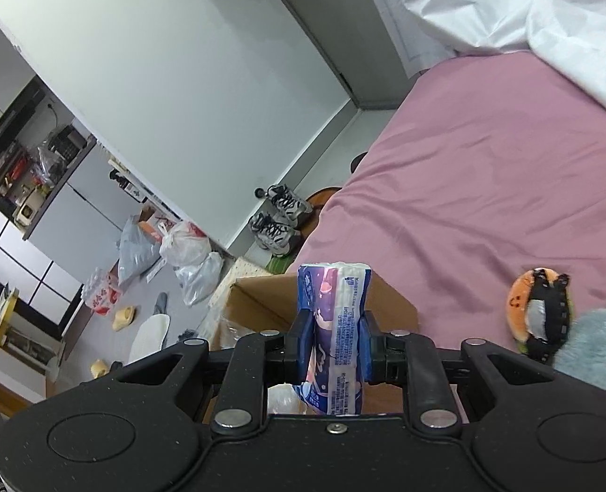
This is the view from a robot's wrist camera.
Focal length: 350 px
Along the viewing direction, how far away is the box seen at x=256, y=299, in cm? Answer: 32.8 cm
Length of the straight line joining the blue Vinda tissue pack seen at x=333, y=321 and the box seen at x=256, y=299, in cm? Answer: 21.4 cm
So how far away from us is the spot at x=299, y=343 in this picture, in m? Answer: 0.104 m
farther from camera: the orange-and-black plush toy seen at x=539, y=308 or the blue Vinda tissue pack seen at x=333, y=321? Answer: the orange-and-black plush toy
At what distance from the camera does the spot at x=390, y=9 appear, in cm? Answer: 57.4 cm
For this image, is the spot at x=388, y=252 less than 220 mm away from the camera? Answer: no
